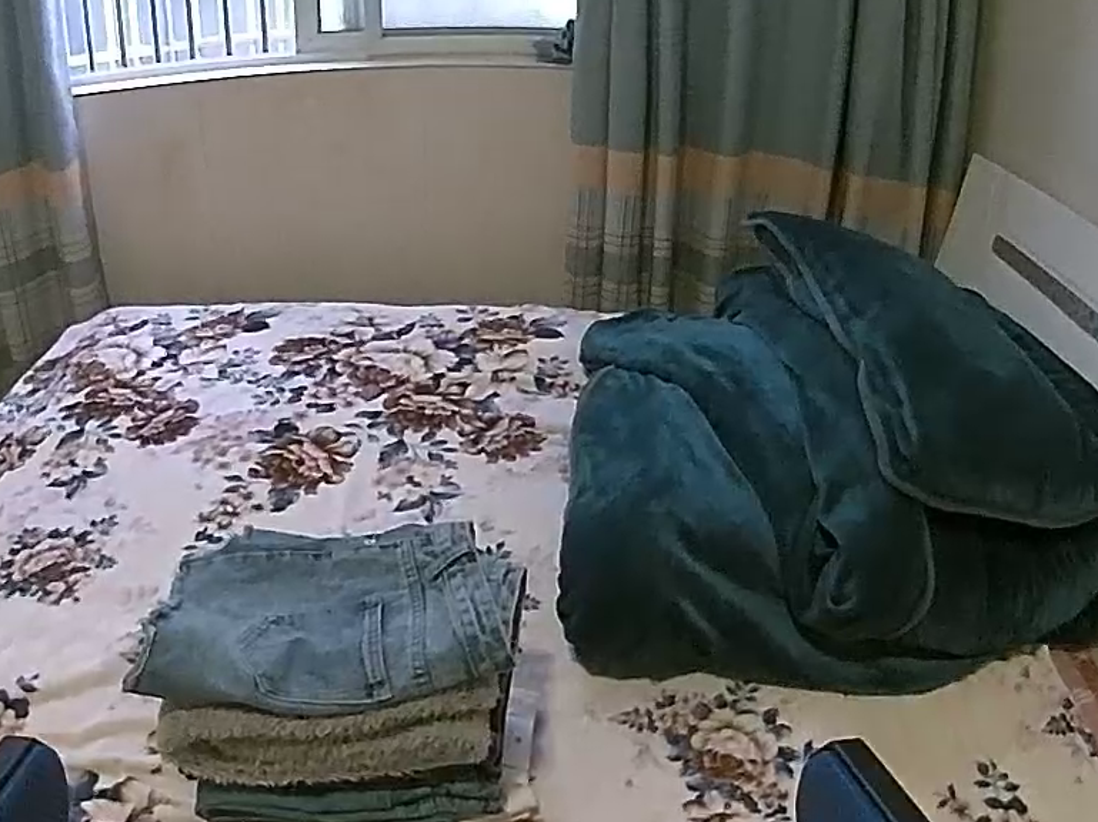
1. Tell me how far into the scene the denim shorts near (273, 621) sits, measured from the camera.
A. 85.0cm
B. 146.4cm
A.
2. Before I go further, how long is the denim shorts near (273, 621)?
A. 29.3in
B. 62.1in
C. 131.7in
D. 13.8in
D.
